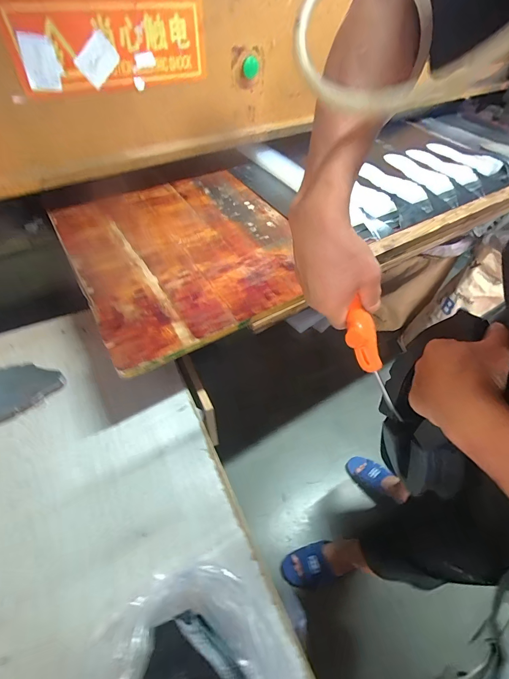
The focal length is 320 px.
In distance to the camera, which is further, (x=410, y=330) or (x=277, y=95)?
(x=410, y=330)

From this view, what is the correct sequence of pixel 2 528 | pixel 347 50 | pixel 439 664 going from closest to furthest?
pixel 347 50
pixel 2 528
pixel 439 664

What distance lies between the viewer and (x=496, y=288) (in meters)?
1.093

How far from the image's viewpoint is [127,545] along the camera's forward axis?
427 millimetres

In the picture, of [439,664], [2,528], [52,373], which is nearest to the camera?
[2,528]

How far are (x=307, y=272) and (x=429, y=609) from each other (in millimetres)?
1241

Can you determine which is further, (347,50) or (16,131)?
(16,131)

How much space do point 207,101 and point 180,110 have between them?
0.068 metres

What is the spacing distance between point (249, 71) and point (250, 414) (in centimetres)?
124.3

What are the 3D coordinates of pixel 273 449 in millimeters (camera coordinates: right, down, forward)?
(73, 430, 1234)

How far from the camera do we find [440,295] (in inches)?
51.80

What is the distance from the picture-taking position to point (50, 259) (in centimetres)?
75.4

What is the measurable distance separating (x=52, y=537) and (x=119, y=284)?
399 mm

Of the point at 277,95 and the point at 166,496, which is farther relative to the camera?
the point at 277,95

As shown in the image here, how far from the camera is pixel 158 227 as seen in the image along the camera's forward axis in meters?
0.690

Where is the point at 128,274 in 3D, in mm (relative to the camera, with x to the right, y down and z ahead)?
(-234, -121, 587)

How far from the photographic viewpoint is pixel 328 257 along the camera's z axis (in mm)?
301

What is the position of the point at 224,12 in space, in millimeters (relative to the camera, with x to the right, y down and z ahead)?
(-58, -633, 612)

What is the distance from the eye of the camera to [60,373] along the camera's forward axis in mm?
584

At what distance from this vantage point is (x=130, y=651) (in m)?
0.290

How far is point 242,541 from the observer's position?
43.8 centimetres

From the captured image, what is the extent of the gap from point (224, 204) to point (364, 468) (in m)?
1.039

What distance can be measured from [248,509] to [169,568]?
774 mm
